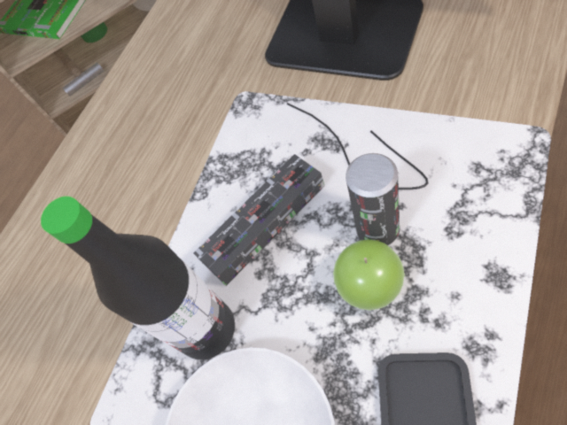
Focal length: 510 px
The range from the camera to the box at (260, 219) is 63.6 centimeters.
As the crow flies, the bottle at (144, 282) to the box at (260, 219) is 22.9 centimeters.
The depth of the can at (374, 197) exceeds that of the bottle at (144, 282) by 8.1 centimeters.
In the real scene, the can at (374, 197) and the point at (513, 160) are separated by 24.0 centimeters, point to point.
